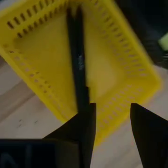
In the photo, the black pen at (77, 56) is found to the left of the gripper.
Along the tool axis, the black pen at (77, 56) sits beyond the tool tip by 0.09 meters.
